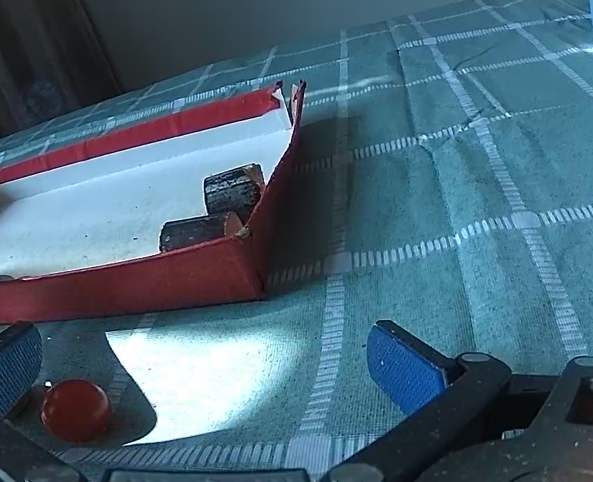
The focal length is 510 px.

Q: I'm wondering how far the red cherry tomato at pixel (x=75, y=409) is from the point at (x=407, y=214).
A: 17.6 centimeters
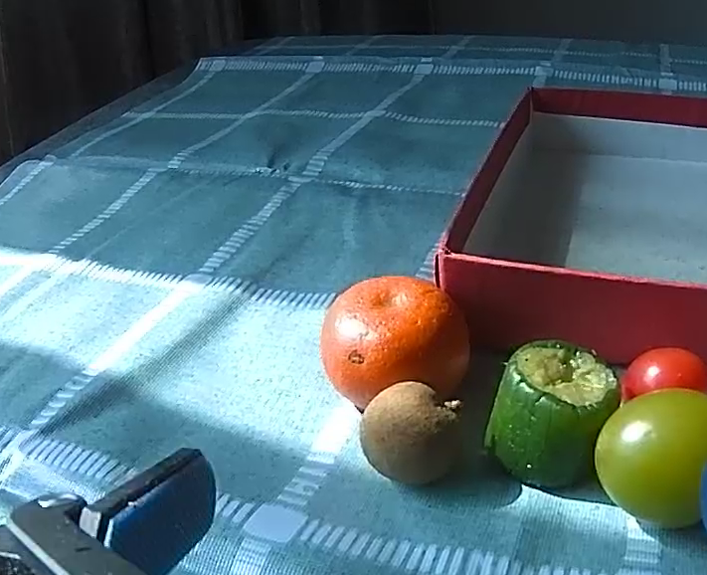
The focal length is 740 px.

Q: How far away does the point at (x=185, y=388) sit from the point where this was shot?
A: 23.8 centimeters
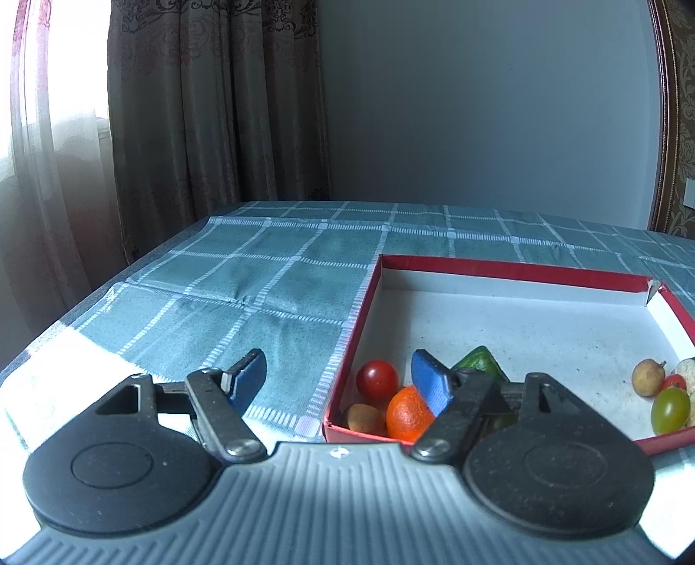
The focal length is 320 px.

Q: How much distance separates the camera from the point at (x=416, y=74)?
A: 95.8 centimeters
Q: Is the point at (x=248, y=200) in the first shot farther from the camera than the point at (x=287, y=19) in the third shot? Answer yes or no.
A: no
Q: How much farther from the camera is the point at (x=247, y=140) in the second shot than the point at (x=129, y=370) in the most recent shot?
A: 23.2 centimeters
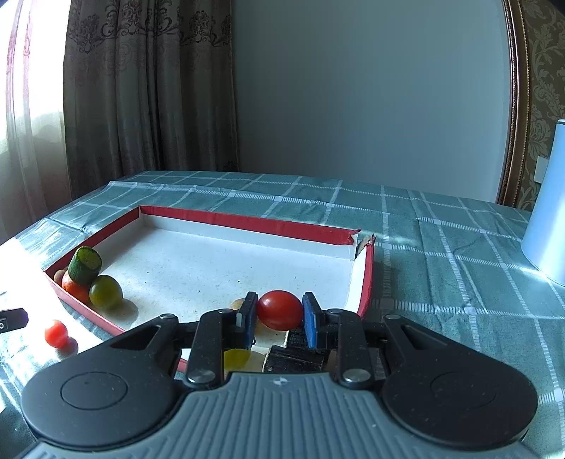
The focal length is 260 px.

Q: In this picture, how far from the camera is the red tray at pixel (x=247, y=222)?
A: 31.9 centimeters
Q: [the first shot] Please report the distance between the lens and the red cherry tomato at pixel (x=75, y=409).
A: 17.8 centimeters
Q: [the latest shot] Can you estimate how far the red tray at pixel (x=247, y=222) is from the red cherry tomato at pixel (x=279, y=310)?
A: 20.9 centimeters
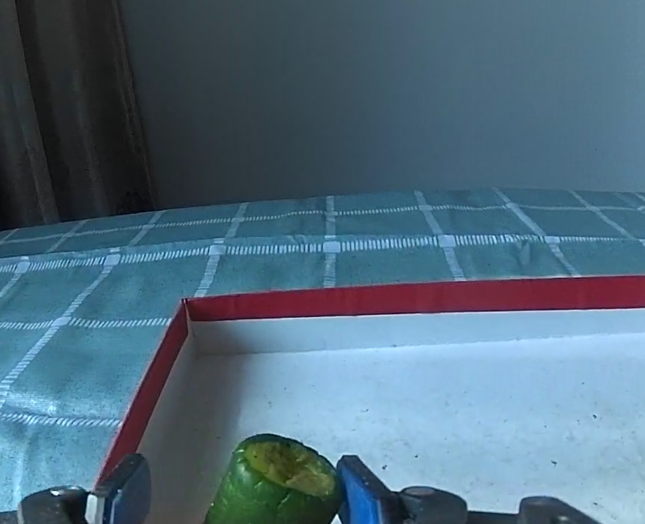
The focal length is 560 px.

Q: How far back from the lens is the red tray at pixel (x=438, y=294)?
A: 29.6 centimeters
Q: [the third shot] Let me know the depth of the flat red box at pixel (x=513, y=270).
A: 27.5 centimeters
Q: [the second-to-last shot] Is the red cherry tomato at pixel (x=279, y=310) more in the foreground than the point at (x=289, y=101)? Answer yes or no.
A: yes
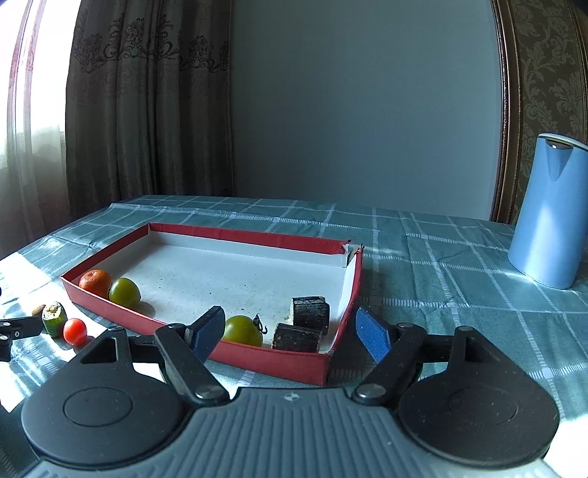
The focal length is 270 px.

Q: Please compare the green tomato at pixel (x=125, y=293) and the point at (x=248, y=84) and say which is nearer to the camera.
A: the green tomato at pixel (x=125, y=293)
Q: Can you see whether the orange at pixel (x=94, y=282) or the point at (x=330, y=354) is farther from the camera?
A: the orange at pixel (x=94, y=282)
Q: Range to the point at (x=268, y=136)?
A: 125.1 centimeters
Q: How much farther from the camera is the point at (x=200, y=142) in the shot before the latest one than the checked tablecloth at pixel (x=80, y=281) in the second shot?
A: 92.0 centimeters
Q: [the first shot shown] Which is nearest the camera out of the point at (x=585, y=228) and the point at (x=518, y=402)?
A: the point at (x=518, y=402)
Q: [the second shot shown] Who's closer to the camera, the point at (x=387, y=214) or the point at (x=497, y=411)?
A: the point at (x=497, y=411)
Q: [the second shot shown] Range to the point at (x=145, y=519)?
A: 11.1 centimeters
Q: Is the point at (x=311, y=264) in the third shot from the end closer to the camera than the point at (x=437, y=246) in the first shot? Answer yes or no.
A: no
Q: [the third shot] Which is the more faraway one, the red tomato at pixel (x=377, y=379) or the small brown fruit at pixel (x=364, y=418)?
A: the red tomato
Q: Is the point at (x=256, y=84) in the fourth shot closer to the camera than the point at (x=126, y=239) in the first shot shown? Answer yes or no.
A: no
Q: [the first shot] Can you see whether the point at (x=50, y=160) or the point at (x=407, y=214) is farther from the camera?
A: the point at (x=50, y=160)
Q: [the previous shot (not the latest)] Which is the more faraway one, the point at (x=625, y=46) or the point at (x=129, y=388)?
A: the point at (x=625, y=46)
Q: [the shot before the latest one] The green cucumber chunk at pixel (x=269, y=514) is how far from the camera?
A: 12.5 centimeters
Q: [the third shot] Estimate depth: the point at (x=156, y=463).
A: 4.9 centimeters
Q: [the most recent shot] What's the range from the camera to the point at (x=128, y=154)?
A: 84.4 centimeters
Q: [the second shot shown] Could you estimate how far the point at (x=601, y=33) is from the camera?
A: 119.8 centimeters
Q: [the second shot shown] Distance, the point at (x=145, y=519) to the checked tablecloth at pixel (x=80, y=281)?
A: 22.2 centimeters
